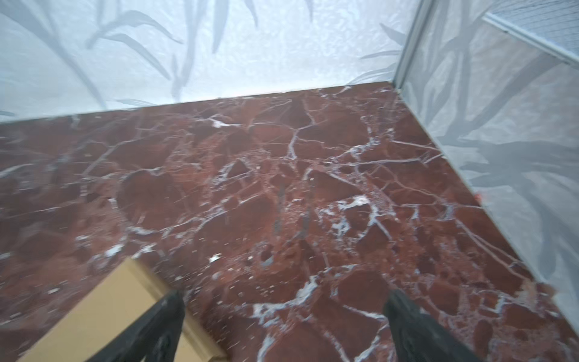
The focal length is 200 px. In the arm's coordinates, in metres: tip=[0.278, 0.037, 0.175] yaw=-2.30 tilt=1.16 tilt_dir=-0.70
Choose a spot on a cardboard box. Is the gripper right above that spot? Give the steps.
Cardboard box: at (129, 290)
Where the gripper would land: (290, 337)
Gap right in the image ≈ -0.175 m
Gap up in the image ≈ 0.034 m
Image right, in the arm's axes = (cos(yaw), sin(yaw)) = (cos(-2.30), sin(-2.30)) = (-0.666, -0.746)
Image up, in the arm's axes = (-sin(yaw), cos(yaw)) = (0.746, -0.666)
Move = gap right × image right + gap up × image up = -0.175 × (-0.666, -0.746) + 0.034 × (0.746, -0.666) = (0.142, 0.108) m
New position = tip + move = (0.278, 0.037) + (0.142, 0.108) = (0.420, 0.145) m
Distance to move = √(0.142² + 0.108²) = 0.178 m
Lined up (within 0.02 m)? 0.178 ≥ 0.02, so no
